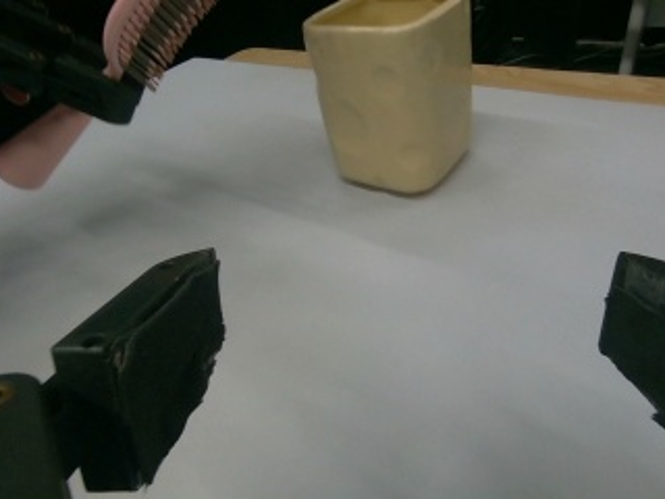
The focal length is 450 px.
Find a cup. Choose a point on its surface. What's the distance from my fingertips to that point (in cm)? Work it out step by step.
Where the fingertips would meet: pixel (400, 275), depth ≈ 11.2 cm
Cup: pixel (389, 46), depth ≈ 23.8 cm
Forward = object depth − fingertip depth = 23.8 − 11.2 = 12.6 cm
Right of the fingertips ≈ 0.4 cm
Down from the fingertips ≈ -11.3 cm
Distance = √(forward² + right² + down²) = √(12.6² + 0.4² + (-11.3)²) = 16.9 cm
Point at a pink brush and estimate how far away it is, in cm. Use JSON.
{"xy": [150, 25], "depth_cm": 21.4}
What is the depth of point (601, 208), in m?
0.27
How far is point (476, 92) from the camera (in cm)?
41.3
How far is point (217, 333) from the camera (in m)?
0.09
